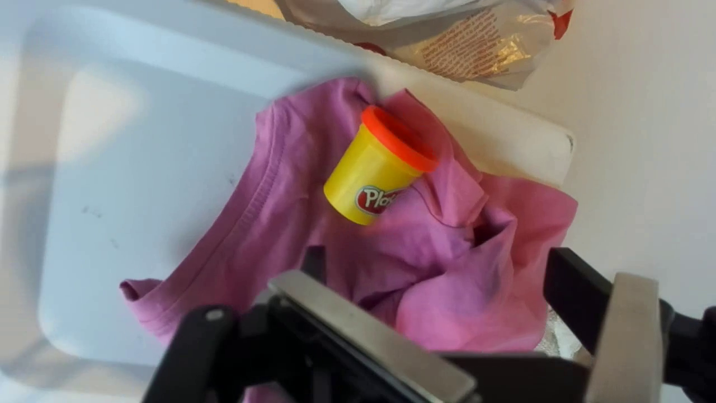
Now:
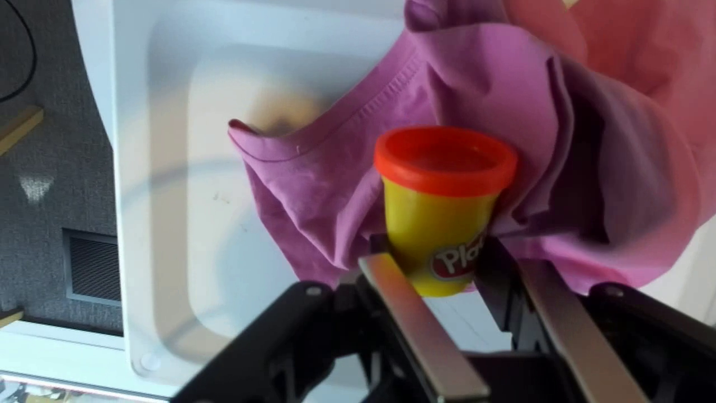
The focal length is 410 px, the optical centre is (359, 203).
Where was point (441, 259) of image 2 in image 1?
moved
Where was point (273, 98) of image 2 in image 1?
[162, 118]
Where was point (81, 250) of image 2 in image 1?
out of view
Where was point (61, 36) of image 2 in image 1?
out of view
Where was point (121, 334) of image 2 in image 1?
out of view
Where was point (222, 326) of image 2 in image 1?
[75, 344]
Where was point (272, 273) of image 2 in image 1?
hidden
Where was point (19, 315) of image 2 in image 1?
out of view
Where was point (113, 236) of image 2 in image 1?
out of view
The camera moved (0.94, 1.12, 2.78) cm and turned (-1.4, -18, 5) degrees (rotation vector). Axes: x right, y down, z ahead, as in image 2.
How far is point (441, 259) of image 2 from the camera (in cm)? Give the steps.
Match in image 1: it moved, so can't triangulate
Depth: about 14.4 cm
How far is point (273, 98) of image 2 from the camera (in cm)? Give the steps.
Match in image 1: (162, 118)
Lens distortion: small
Without the rotation = (162, 118) rotated by (1.4, 18, -5) degrees = (297, 127)
Disparity in y = 127 - 98 = 29 px
Pixels from centre = 127 - 203 = -76 px
Depth = (focal length * move down - pixels from centre * move ahead) / disparity = (410 * 1.12 - (-76) * 2.78) / 29 = (459.2 - (-211.28)) / 29 = 670.48 / 29 = 23.1 cm
